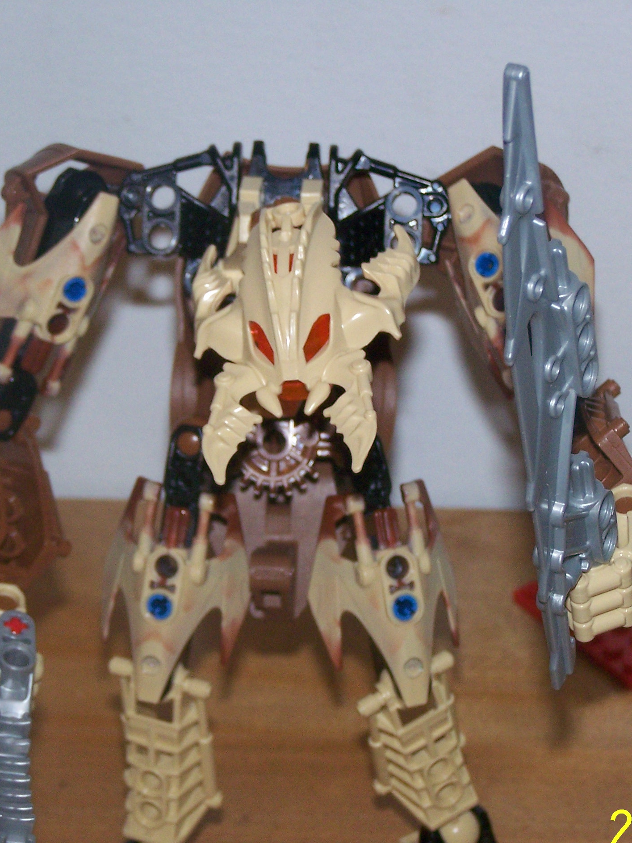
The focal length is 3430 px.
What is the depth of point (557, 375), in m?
0.646
